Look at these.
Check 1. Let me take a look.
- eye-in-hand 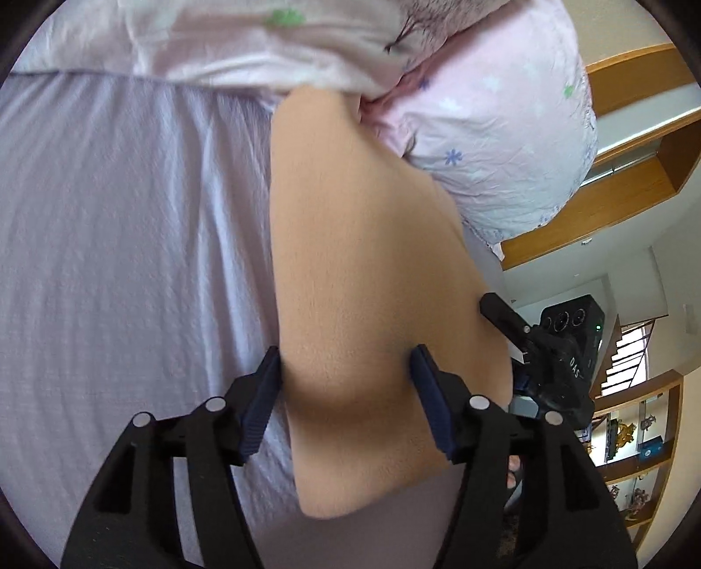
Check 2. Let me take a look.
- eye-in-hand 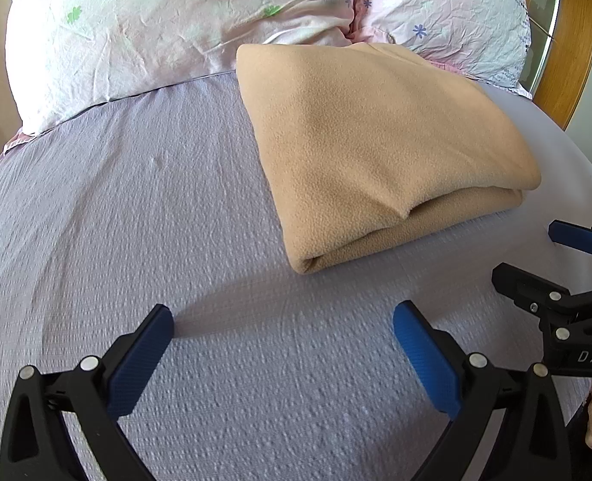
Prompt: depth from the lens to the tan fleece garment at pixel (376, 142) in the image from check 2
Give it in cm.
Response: 12.5

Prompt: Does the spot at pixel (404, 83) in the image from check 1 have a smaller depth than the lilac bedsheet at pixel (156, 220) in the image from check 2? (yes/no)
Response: No.

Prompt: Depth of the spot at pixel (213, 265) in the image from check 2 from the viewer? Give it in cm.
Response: 13.1

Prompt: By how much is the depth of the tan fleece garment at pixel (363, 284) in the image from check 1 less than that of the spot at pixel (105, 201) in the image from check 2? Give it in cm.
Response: 3.4

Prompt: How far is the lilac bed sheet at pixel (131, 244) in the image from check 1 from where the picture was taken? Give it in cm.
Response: 9.0

